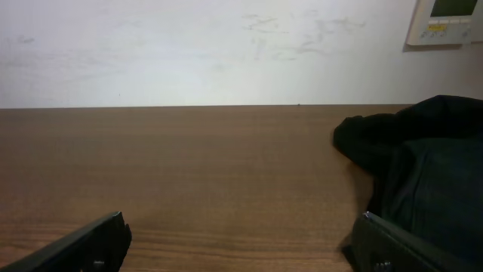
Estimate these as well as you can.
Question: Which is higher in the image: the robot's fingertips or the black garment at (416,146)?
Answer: In the image, the black garment at (416,146) appears higher than the robot's fingertips.

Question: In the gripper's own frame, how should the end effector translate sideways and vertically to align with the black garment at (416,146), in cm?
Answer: Move the gripper 20.8 cm to the right and 6.0 cm down.

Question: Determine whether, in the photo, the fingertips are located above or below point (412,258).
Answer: In the photo, the fingertips are above point (412,258).

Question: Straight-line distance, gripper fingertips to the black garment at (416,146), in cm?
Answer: Around 28.4 cm to the black garment at (416,146).

